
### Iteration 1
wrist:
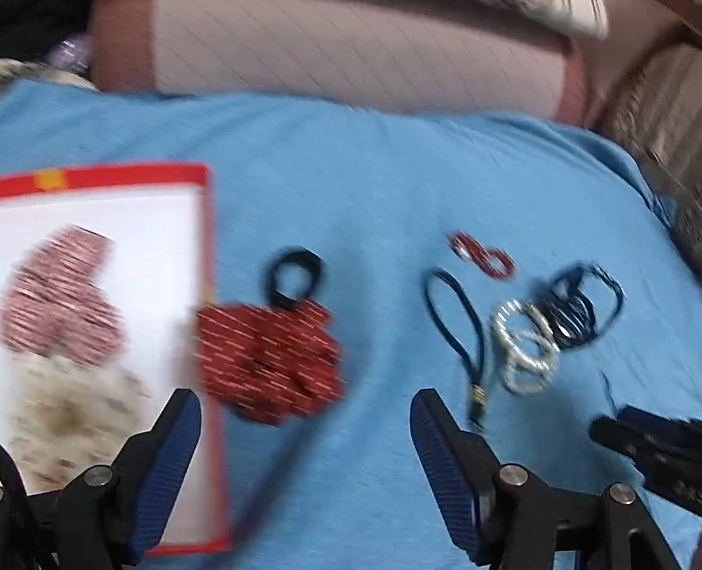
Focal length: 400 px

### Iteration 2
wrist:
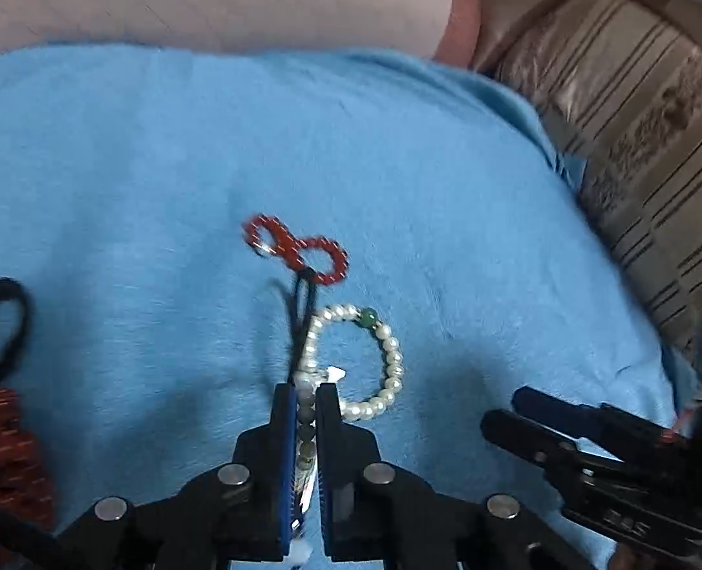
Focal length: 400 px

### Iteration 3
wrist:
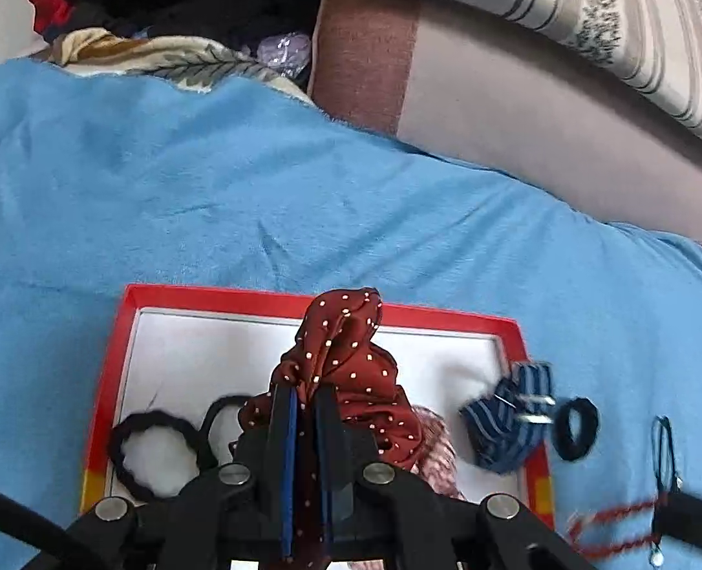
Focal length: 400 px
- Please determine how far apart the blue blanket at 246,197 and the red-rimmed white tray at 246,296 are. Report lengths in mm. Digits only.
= 116
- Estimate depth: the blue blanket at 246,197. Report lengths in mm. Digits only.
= 307
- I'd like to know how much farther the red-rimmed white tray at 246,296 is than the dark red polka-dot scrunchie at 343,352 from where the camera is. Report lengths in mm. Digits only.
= 100
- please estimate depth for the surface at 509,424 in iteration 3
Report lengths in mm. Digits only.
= 196
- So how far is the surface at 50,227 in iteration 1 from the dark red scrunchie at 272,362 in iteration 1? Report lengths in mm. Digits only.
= 207
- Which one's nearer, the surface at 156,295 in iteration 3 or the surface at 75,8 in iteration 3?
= surface at 156,295 in iteration 3
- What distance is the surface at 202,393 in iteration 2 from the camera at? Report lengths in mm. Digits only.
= 168
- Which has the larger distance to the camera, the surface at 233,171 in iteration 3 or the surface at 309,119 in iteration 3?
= surface at 309,119 in iteration 3
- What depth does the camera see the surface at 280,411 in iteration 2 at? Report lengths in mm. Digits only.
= 106
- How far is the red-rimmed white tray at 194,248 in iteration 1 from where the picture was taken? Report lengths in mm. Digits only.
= 262
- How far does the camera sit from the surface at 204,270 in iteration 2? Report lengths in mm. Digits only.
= 197
